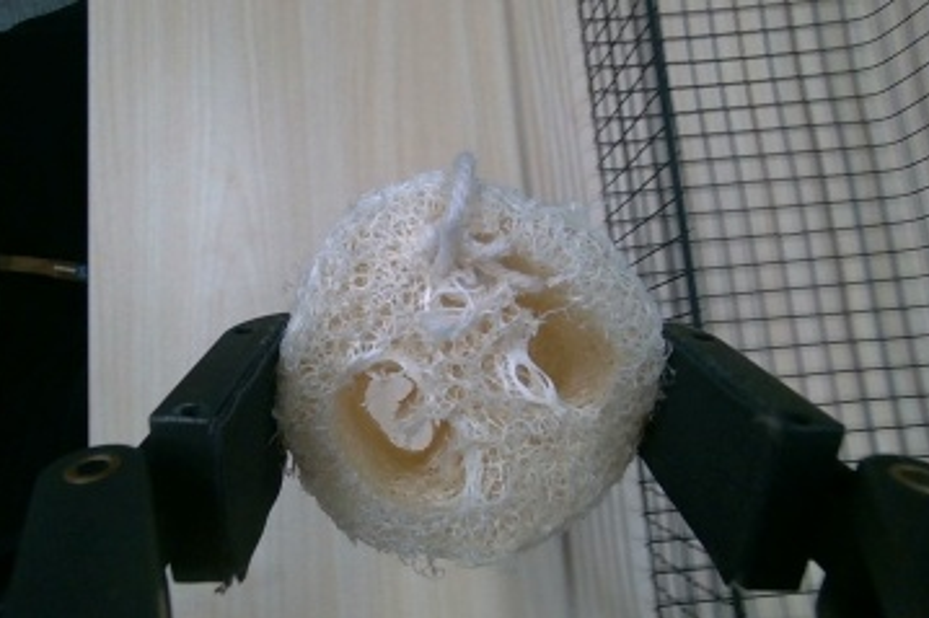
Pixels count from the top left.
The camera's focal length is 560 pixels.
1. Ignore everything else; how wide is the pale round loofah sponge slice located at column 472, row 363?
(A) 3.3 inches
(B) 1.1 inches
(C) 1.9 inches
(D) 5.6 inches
(C) 1.9 inches
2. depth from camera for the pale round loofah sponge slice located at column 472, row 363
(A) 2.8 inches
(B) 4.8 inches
(A) 2.8 inches
